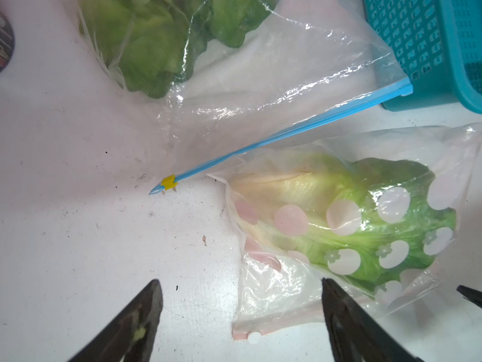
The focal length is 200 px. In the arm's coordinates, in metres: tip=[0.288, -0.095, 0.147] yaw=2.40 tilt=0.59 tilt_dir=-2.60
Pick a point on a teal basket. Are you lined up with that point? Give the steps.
Teal basket: at (445, 68)
Spot straight below the gripper: (219, 238)
Error right in the picture ≈ 0.195 m
Error up in the picture ≈ 0.149 m
Picture right, in the arm's axes = (cos(yaw), sin(yaw)) = (cos(2.40), sin(2.40)) = (-0.737, 0.675)
Picture up, in the arm's axes = (-sin(yaw), cos(yaw)) = (-0.675, -0.737)
Move = error right × picture right + error up × picture up = 0.195 × (-0.737, 0.675) + 0.149 × (-0.675, -0.737) = (-0.244, 0.022) m
Goal = tip + move = (0.288, -0.095) + (-0.244, 0.022) = (0.044, -0.073) m
Length of the move = √((-0.244)² + 0.022²) = 0.245 m
Lined up (within 0.02 m)? 0.245 ≥ 0.02, so no
